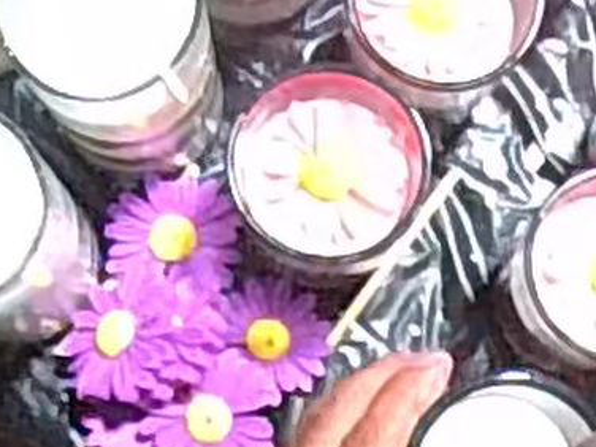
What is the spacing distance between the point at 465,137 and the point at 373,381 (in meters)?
0.137

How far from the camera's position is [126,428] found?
0.491 meters

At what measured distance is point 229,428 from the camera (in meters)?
0.481

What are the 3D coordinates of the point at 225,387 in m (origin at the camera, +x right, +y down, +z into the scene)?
(-0.028, 0.064, 0.486)

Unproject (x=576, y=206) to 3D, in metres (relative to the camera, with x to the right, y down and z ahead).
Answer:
(0.104, -0.006, 0.454)

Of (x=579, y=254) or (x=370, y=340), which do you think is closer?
(x=579, y=254)

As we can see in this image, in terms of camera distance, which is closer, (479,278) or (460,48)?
(460,48)

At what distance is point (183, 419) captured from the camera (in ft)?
1.576

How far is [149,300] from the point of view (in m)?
0.475

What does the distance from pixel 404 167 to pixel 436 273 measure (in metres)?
0.080

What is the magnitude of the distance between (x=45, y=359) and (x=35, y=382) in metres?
0.010

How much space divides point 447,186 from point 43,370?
18.3 cm

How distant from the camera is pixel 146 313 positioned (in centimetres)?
47.1

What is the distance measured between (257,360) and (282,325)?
0.018m

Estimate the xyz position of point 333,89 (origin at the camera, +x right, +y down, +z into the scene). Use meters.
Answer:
(0.013, -0.050, 0.458)

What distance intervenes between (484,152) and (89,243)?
0.169 m

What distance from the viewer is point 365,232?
44.6 centimetres

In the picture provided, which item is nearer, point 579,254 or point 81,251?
point 579,254

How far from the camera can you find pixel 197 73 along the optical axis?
0.460m

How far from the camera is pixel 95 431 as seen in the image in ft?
1.622

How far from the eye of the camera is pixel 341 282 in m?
0.513
